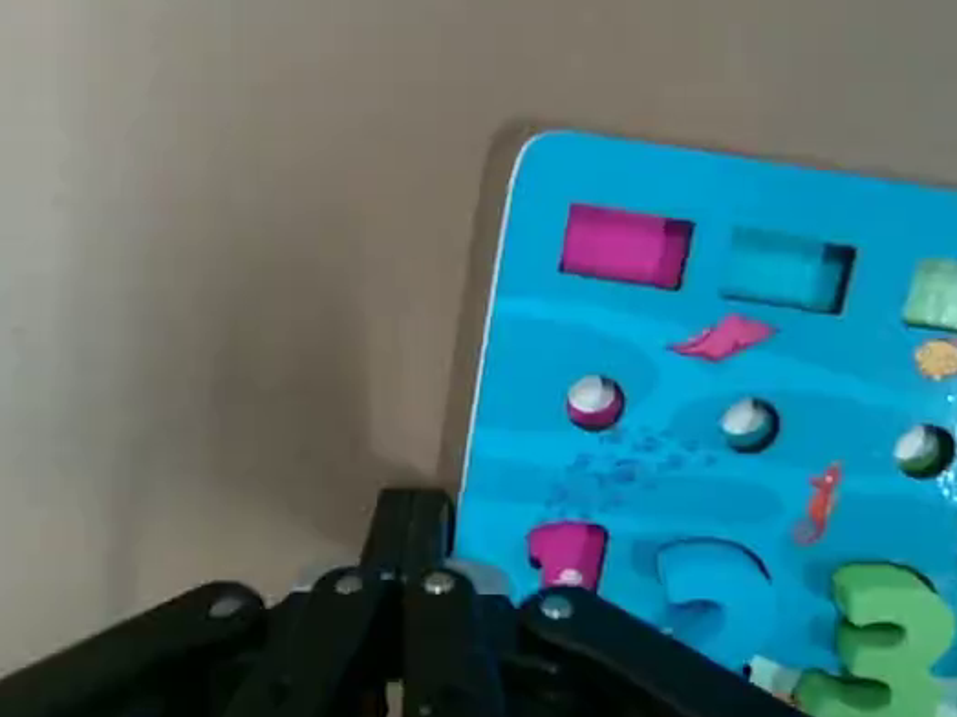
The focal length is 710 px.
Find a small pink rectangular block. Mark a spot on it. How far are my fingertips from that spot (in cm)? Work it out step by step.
Where the fingertips would meet: pixel (415, 527), depth: about 15.6 cm
Small pink rectangular block: pixel (619, 246), depth: about 13.7 cm
Ahead = object depth - fingertip depth = 13.7 - 15.6 = -1.9 cm
Right of the fingertips: about 4.0 cm
Down from the fingertips: about -6.1 cm
Total distance = sqrt(ahead^2 + right^2 + down^2) = sqrt((-1.9)^2 + 4.0^2 + (-6.1)^2) = 7.5 cm
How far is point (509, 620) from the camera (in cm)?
10.5
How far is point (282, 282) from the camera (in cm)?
14.6
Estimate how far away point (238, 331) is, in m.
0.148
